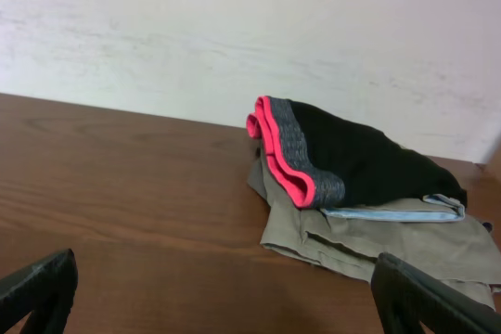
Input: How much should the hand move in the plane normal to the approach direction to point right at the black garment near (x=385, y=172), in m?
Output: right: 0.200 metres, down: 0.092 metres
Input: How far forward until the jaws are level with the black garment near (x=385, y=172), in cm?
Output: 26.8 centimetres
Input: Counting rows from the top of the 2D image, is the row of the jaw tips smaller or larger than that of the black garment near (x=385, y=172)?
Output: larger
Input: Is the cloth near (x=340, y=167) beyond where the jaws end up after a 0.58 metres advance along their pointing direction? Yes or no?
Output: no
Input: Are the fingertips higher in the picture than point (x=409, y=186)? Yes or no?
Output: no
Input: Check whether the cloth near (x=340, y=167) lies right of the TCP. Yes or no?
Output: yes
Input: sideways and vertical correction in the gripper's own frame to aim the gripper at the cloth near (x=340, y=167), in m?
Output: right: 0.140 metres, down: 0.084 metres
